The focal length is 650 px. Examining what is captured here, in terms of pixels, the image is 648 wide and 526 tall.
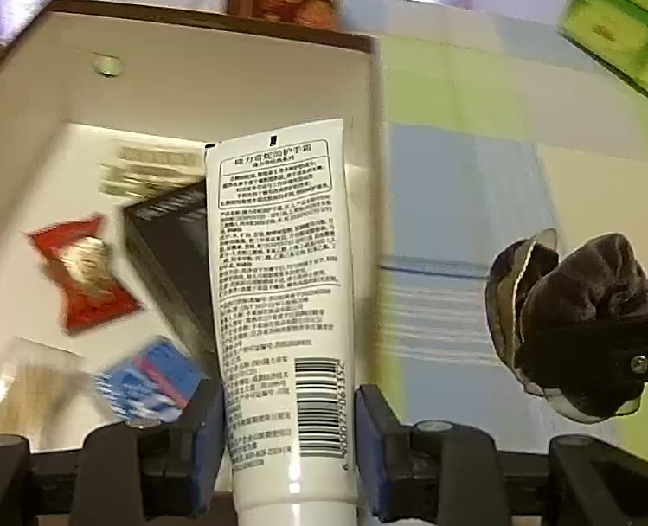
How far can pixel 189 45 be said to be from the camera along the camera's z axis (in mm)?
427

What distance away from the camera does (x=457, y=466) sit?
0.089 meters

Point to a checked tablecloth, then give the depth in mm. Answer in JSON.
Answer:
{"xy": [556, 207], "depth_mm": 513}

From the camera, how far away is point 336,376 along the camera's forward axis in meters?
0.139

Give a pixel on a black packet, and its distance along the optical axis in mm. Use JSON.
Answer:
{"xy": [169, 250], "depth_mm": 353}

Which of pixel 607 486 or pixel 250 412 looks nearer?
pixel 607 486

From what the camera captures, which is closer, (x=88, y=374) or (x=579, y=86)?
(x=88, y=374)

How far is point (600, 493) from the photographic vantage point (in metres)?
0.077

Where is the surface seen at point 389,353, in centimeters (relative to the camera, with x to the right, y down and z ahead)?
(4.0, 5.5, 39.2)

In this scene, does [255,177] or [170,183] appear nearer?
[255,177]

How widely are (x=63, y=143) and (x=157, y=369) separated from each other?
0.782 ft

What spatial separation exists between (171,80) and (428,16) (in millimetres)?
385

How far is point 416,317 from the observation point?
0.416 m

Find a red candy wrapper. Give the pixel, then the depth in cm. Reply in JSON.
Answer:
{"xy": [82, 272], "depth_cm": 35.7}

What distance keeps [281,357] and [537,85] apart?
59.1 cm

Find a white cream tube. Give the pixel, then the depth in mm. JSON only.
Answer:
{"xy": [281, 285], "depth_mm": 150}

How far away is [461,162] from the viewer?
20.95 inches

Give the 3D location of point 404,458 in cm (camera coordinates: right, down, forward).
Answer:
(1.3, 3.2, 10.2)

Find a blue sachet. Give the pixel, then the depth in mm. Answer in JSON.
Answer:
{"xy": [151, 384], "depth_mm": 308}

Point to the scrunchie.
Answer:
(582, 293)

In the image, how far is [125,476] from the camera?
83 mm

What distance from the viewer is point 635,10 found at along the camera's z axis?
635 millimetres

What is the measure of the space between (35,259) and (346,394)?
1.028ft
